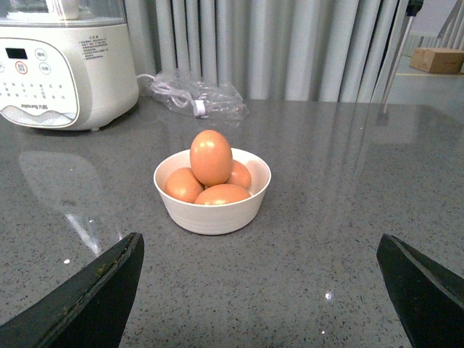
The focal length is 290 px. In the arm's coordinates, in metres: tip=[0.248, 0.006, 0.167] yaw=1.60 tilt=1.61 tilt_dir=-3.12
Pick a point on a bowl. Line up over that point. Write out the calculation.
Bowl: pixel (212, 210)
Where the gripper would land: below the image
Offset right in the image ~ -0.027 m
Offset up in the image ~ 0.129 m
Image right, in the arm's axes = (cos(yaw), sin(yaw)) = (cos(1.60), sin(1.60)) = (-0.029, 1.000)
Image up, in the arm's axes = (-sin(yaw), cos(yaw)) = (-1.000, -0.029)
Move = offset right * image right + offset up * image up = -0.027 * (-0.029, 1.000) + 0.129 * (-1.000, -0.029) = (-0.128, -0.031) m
New position = tip + move = (0.248, 0.006) + (-0.128, -0.031) = (0.120, -0.025) m
Distance to move = sqrt((-0.128)**2 + (-0.031)**2) = 0.132 m
Lined up before moving (within 0.02 m)? 0.132 >= 0.02, so no
